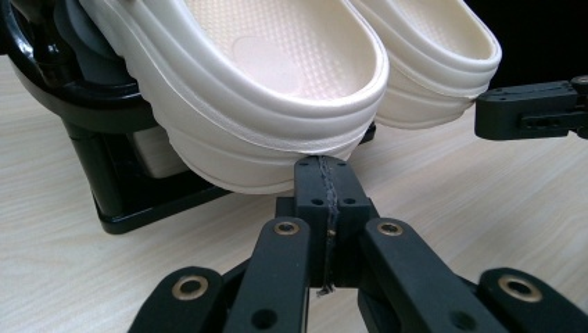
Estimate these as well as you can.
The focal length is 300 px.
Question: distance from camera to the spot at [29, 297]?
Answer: roughly 6.7 inches

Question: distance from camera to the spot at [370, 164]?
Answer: roughly 11.9 inches

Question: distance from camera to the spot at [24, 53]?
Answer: roughly 5.6 inches

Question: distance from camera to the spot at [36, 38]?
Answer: roughly 5.2 inches

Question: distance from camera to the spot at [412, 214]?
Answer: roughly 10.1 inches

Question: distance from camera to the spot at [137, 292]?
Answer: roughly 7.1 inches

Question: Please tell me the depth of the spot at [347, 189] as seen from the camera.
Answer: roughly 3.3 inches

